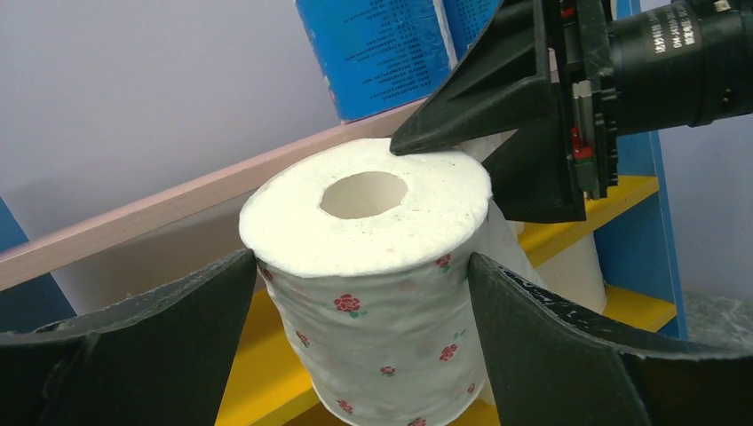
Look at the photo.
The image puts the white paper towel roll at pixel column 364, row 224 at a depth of 14.9 centimeters.
